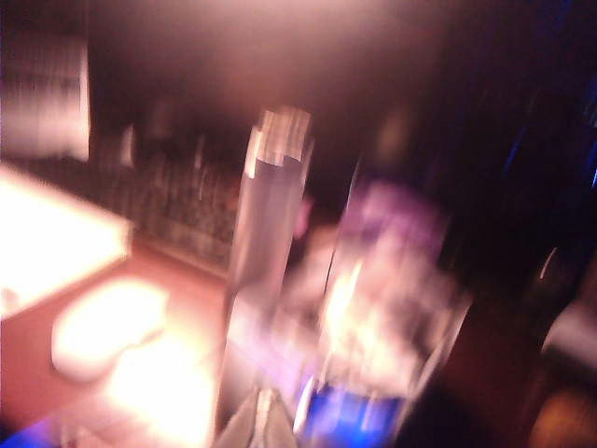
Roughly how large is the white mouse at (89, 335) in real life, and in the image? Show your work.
True span ≈ 14.2 cm
Endpoints: (53, 364), (156, 285)
Span in the image = √((156 − 53)² + (364 − 285)²) = 130 px
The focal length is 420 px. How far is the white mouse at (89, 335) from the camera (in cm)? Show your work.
Depth = focal length × true span ÷ span in the image = 420 × 14.2 ÷ 130 = 45.9 cm
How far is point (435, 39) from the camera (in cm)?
68.6
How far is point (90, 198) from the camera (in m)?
0.636
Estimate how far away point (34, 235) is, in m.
0.538
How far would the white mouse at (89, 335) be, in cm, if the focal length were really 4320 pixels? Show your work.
Depth = focal length × true span ÷ span in the image = 4320 × 14.2 ÷ 130 = 471.9 cm
